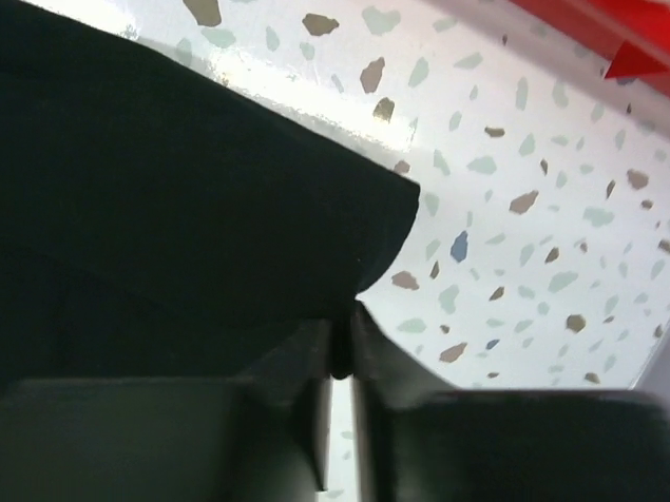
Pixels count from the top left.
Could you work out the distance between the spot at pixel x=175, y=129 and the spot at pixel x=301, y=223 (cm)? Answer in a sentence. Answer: The spot at pixel x=175, y=129 and the spot at pixel x=301, y=223 sit about 8.4 centimetres from each other.
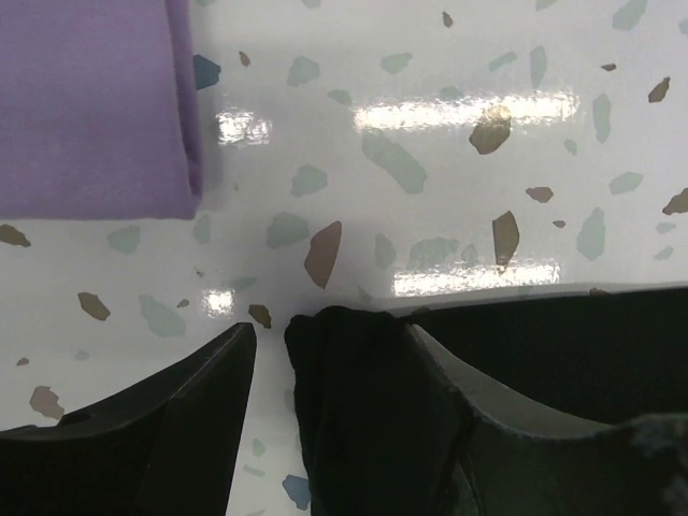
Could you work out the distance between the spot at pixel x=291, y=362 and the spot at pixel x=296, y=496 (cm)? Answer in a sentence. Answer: The spot at pixel x=291, y=362 and the spot at pixel x=296, y=496 sit about 7.2 centimetres from each other.
